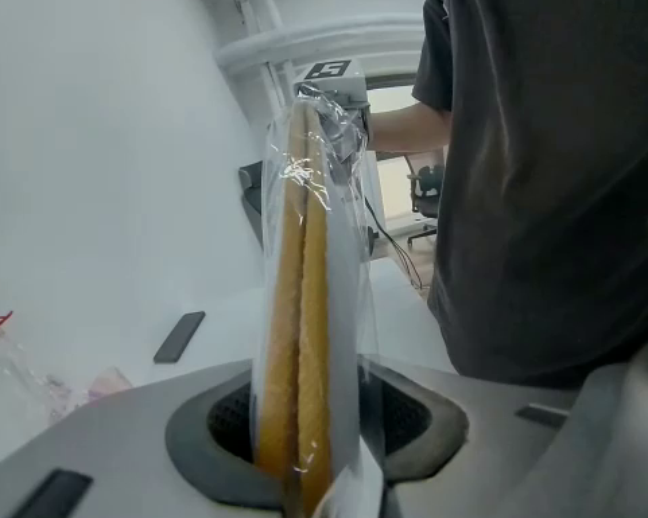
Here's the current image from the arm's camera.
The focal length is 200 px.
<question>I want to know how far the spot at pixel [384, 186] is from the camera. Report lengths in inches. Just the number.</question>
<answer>93.8</answer>
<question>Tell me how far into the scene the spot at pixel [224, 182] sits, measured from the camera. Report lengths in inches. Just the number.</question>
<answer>38.1</answer>
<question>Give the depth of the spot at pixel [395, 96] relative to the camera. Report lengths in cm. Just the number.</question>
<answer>191.6</answer>
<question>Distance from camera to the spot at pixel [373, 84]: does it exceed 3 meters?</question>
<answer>no</answer>
